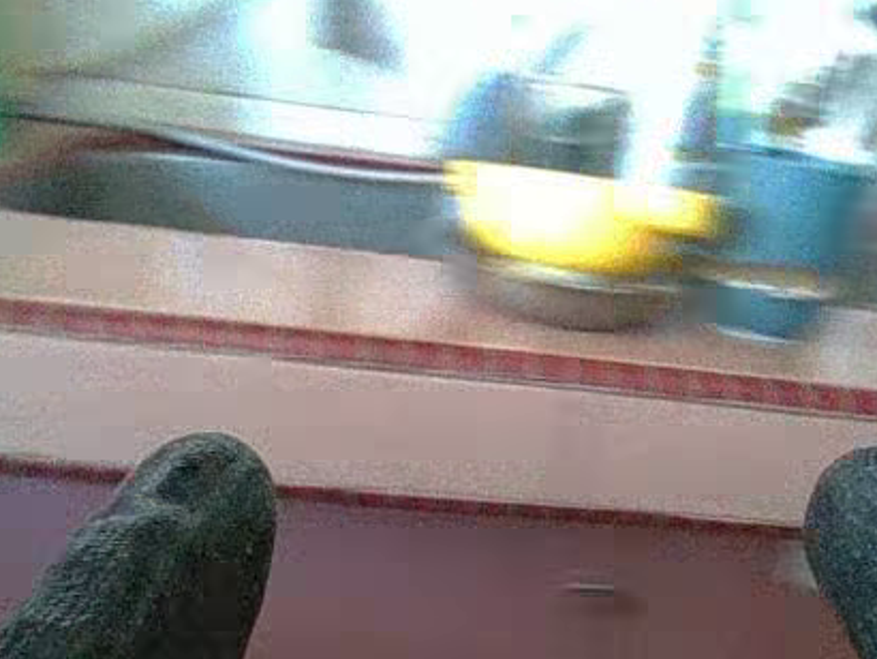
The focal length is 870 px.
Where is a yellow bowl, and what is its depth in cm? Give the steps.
Pixel: (546, 217)
Edge pixels: (572, 268), (585, 177)
Span in the image = √((585 − 572)² + (268 − 177)²) = 92 px
Physical span ≈ 4.3 cm
Distance = focal length × physical span ÷ span in the image = 870 × 4.3 ÷ 92 = 40.7 cm
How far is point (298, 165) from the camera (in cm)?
79.6
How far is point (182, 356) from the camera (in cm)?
37.1
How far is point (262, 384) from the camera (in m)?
0.38
